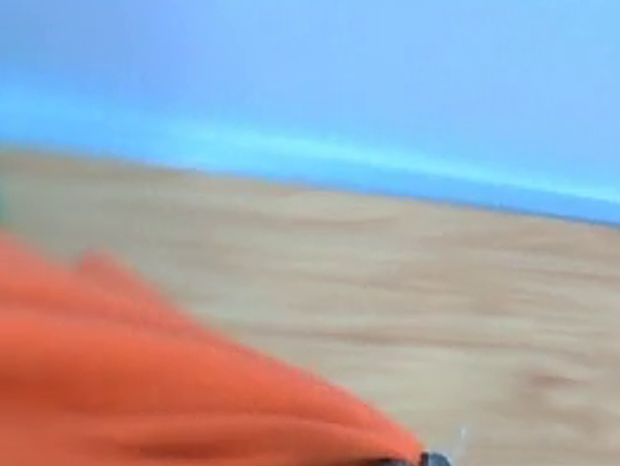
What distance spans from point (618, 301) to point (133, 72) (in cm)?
42.2

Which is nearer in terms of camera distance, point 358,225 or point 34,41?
point 34,41

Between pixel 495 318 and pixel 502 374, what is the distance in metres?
0.046

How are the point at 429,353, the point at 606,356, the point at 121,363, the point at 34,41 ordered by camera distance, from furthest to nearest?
the point at 606,356, the point at 429,353, the point at 34,41, the point at 121,363

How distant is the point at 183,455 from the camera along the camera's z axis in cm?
15.0

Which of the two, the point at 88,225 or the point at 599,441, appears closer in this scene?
the point at 88,225

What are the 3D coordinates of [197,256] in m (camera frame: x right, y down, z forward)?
(-0.072, 0.017, 0.622)

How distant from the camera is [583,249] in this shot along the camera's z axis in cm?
76.3

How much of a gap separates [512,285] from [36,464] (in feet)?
1.960

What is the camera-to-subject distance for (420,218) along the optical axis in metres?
0.708

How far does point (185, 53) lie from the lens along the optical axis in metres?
0.599

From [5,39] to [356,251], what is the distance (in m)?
0.260

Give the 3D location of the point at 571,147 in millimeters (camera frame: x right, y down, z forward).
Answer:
(207, -68, 728)

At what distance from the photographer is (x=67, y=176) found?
0.613 metres

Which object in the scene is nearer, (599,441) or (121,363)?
(121,363)

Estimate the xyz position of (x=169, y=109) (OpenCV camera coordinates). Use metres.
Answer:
(-0.092, -0.080, 0.650)

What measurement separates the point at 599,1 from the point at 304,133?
0.734ft

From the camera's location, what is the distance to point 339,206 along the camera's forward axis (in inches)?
26.90

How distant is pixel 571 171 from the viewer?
76.3 centimetres

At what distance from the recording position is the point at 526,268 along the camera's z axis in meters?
0.728

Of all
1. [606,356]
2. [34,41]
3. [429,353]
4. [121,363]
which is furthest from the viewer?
[606,356]

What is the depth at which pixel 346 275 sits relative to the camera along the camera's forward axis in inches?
25.94

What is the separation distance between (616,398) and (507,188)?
19.4 centimetres
